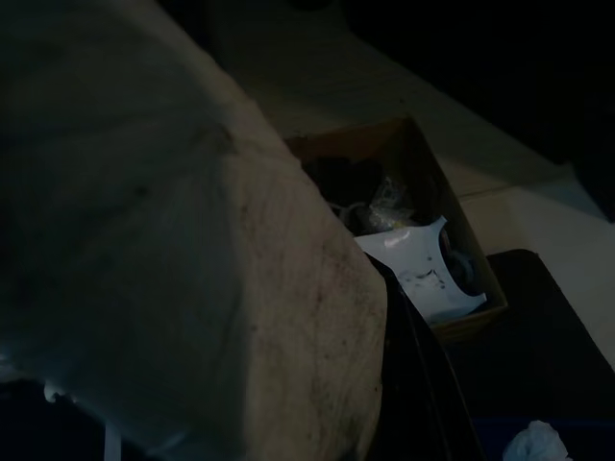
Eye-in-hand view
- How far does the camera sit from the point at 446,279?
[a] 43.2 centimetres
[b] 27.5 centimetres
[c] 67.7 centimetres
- [c] 67.7 centimetres
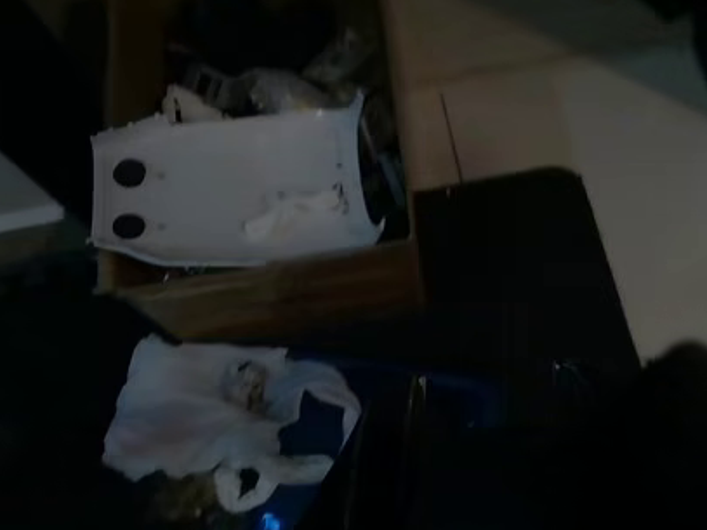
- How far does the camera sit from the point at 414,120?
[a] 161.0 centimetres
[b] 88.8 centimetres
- [b] 88.8 centimetres
